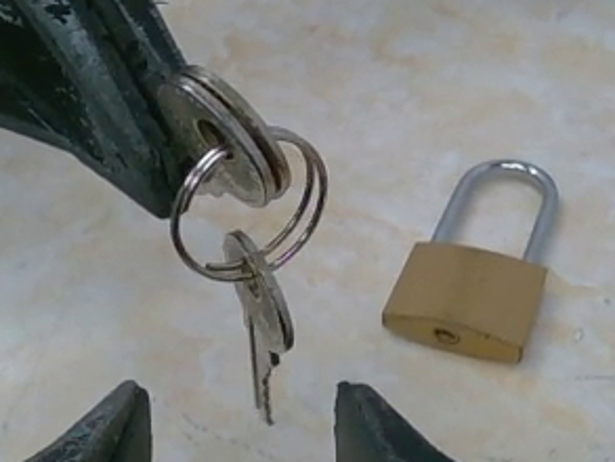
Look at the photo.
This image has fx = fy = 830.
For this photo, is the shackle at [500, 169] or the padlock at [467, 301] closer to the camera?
padlock
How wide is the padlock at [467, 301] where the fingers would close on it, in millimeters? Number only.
48
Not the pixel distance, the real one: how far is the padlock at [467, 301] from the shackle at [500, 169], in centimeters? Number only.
10.3
